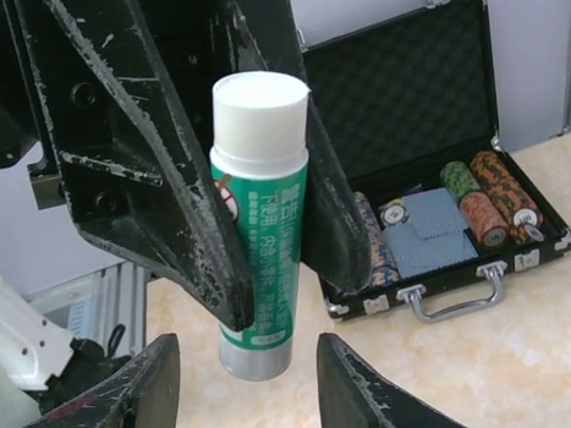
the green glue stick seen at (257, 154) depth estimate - 0.097 metres
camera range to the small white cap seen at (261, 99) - 0.092 metres
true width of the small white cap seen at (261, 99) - 0.017 metres
